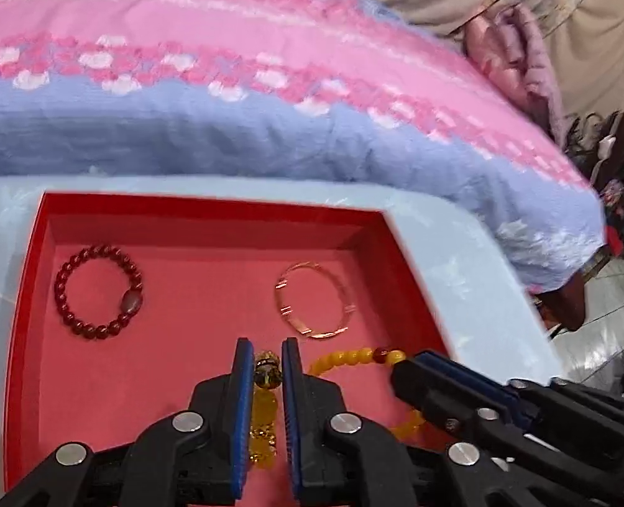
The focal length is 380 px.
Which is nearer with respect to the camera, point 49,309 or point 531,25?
point 49,309

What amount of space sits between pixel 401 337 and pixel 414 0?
1116mm

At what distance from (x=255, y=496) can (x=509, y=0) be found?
1325 mm

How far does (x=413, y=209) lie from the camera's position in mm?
397

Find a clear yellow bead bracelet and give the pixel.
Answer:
(266,404)

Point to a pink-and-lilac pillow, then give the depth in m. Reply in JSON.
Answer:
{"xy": [203, 93], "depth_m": 0.335}

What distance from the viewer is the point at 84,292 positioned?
0.677ft

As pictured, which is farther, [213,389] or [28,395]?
[28,395]

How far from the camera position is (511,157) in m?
0.584

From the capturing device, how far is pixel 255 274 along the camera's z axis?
268mm

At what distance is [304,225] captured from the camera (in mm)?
276

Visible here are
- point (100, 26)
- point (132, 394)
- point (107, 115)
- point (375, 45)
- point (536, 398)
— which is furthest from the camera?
point (375, 45)

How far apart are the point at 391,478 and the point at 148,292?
0.664 feet

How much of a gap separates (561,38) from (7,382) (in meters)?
1.524

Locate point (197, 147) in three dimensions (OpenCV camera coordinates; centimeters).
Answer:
(-10.4, -9.8, 33.1)

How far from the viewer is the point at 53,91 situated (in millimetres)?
259

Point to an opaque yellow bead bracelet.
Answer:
(353, 357)

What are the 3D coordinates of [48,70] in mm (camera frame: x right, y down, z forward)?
(-248, -179, 272)

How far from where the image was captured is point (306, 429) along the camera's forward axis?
0.080 metres

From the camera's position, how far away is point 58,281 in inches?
7.77
